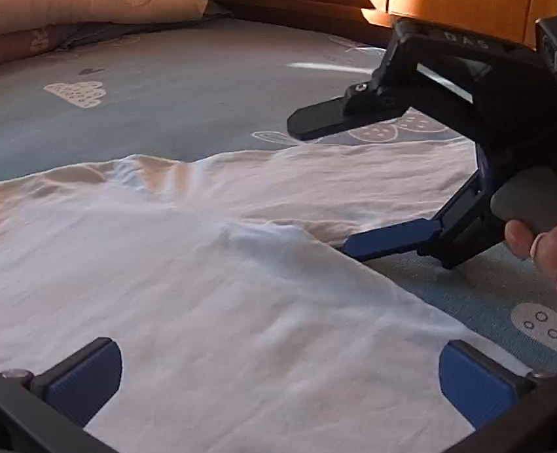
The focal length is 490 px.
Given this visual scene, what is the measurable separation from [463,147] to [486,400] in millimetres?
399

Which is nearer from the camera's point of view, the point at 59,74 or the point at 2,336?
the point at 2,336

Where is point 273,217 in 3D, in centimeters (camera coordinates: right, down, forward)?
(-0.4, -0.6, 33.4)

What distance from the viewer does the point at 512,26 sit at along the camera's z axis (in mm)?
659

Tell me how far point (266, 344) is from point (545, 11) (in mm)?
679

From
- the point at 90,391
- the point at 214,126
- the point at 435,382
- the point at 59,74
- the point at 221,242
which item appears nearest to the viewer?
the point at 90,391

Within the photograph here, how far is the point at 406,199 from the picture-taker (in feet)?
1.210

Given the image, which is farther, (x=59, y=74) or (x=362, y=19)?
(x=362, y=19)

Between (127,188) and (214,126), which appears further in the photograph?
(214,126)

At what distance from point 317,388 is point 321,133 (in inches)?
4.60

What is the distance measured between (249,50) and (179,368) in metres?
0.653

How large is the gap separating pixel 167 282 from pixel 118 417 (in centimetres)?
9.5

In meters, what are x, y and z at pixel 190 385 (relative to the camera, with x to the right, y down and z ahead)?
(-0.041, 0.073, 0.214)

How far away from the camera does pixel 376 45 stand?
843 mm

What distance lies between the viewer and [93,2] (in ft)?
2.575

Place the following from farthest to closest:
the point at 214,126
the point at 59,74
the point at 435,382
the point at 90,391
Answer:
the point at 59,74 → the point at 214,126 → the point at 435,382 → the point at 90,391

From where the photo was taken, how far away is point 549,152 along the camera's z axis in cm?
20.5

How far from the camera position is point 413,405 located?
0.210 metres

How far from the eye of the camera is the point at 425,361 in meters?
0.233

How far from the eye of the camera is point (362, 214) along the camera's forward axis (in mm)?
342

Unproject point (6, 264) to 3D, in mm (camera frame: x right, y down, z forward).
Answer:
(-176, 24, 280)

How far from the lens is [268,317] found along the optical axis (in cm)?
25.4

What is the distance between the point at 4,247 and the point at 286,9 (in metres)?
0.818
